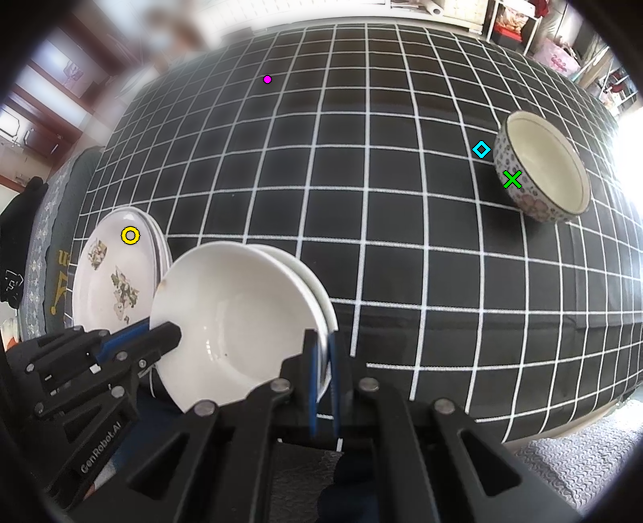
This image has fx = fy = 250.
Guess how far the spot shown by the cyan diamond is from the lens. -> Estimated at 18.8 centimetres.
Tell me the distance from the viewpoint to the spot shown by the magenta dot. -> Depth: 24.9 centimetres.
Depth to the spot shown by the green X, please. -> The depth is 14.1 centimetres.
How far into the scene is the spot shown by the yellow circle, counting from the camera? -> About 21.2 centimetres.
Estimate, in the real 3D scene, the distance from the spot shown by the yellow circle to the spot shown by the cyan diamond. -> About 38.7 centimetres, straight-line.
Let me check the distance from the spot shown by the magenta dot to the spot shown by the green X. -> 30.9 centimetres or so.
